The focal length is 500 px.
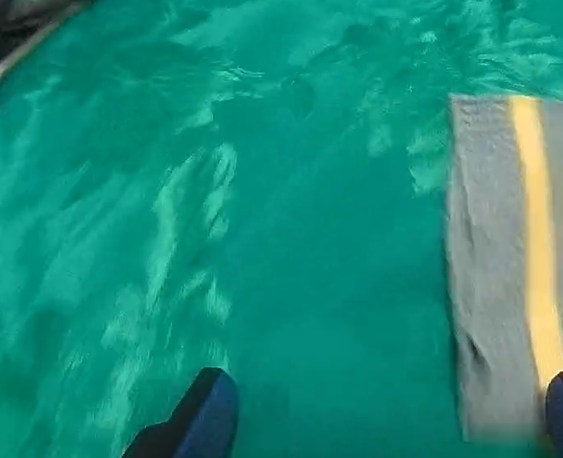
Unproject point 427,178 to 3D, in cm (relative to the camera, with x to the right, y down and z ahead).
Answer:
(4.1, -1.4, 13.5)

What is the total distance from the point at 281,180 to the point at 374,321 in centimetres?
4.9

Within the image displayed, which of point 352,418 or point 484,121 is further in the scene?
point 484,121

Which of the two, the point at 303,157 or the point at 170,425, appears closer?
the point at 170,425

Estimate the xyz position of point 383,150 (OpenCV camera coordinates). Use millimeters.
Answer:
(29, -23, 142)

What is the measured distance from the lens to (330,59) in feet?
0.55

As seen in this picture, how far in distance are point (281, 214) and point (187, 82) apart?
0.07 m

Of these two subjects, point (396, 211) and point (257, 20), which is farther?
point (257, 20)

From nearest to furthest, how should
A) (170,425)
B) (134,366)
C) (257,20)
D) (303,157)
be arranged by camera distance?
1. (170,425)
2. (134,366)
3. (303,157)
4. (257,20)

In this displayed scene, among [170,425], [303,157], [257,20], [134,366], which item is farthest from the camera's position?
[257,20]

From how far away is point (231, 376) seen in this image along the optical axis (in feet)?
0.37

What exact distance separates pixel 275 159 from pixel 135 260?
0.162 feet

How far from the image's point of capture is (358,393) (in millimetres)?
106

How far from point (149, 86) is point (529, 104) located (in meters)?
0.13

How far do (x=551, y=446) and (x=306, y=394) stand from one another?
57 millimetres

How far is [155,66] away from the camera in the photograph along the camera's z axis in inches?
7.08

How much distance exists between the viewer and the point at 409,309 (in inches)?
4.55

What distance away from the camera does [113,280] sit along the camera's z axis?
13.2 cm

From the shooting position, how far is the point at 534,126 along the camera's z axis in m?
0.14

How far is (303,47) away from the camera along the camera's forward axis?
17.2 cm

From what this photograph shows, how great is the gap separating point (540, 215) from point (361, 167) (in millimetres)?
52

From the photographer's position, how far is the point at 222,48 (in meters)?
0.18

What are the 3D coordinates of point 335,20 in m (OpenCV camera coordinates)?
(0.018, -0.080, 0.180)
